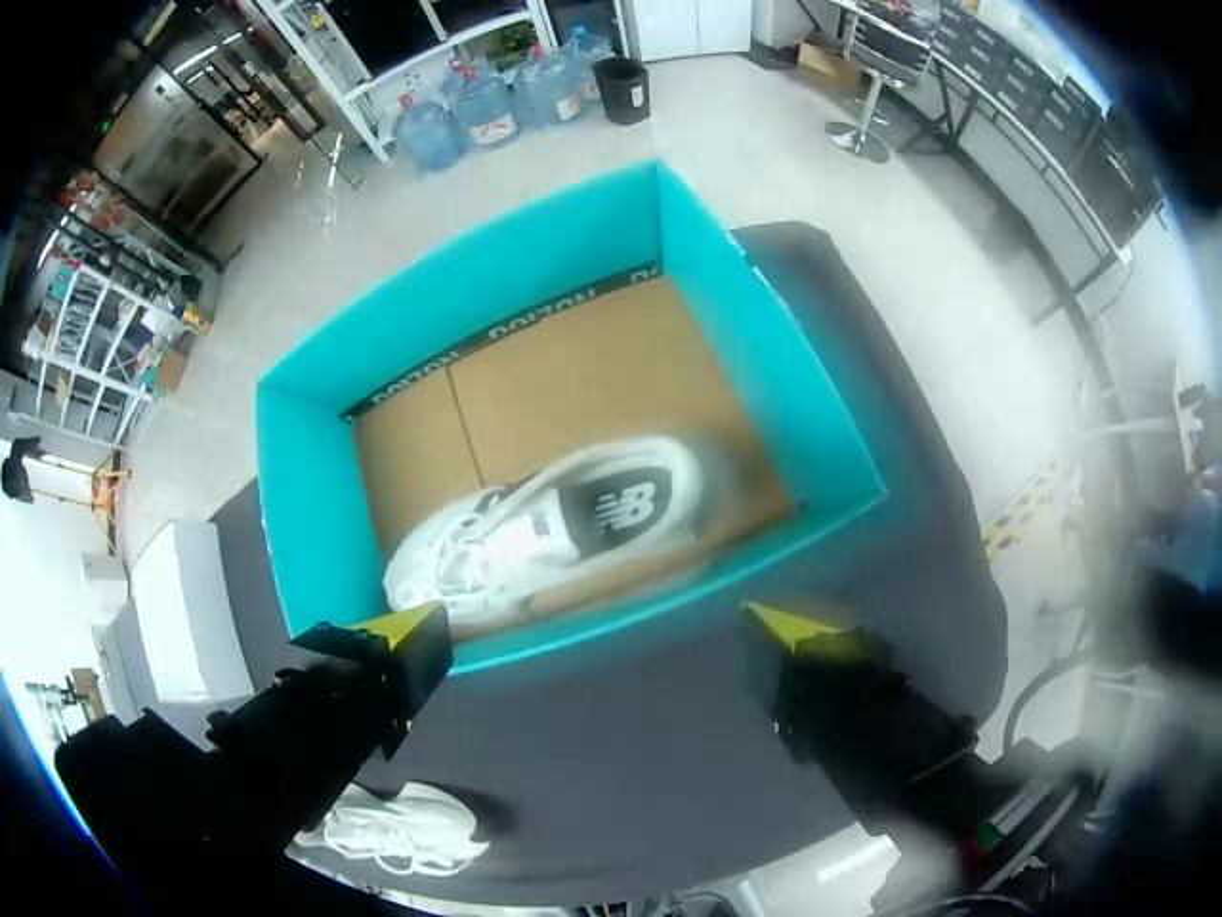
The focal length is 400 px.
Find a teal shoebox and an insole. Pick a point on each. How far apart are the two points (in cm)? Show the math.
Teal shoebox: pixel (634, 220), depth ≈ 29.8 cm
Insole: pixel (608, 511), depth ≈ 27.6 cm
Gap in the image plane ≈ 24.0 cm
Depth gap = 29.8 - 27.6 = 2.2 cm
Straight-line distance = √(gap in the image plane² + depth gap²) = √(24.0² + 2.2²) = 24.1 cm
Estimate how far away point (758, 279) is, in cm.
21.2
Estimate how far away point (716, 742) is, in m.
0.300
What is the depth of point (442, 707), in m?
0.345
